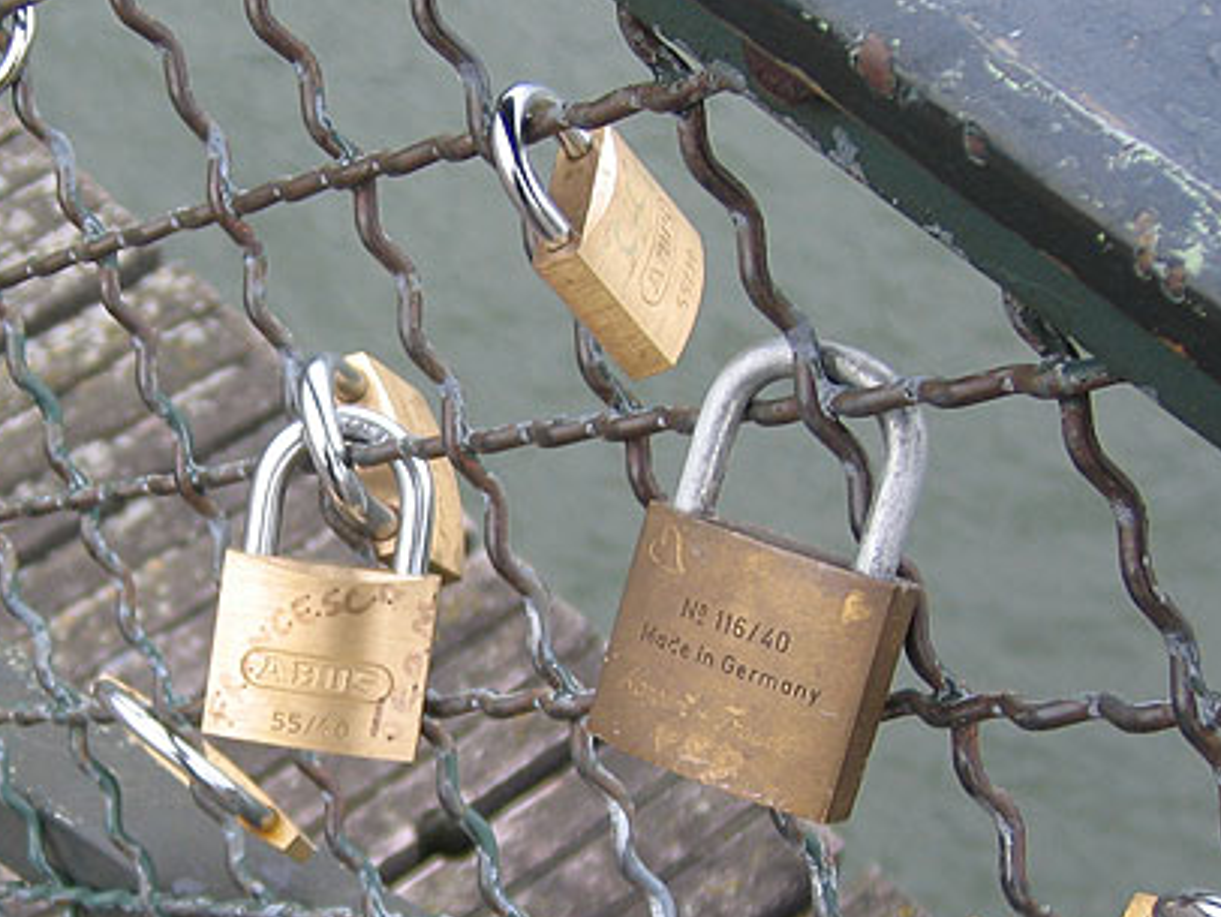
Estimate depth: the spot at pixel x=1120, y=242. 0.406 m
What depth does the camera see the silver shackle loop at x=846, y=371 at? 0.475 m
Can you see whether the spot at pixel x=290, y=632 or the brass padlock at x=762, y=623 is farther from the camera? The spot at pixel x=290, y=632
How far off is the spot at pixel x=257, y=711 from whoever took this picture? 0.575 m
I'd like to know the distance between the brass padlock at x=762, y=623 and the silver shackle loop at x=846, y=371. 0.040 m
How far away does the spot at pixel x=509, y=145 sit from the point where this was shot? 0.503 m
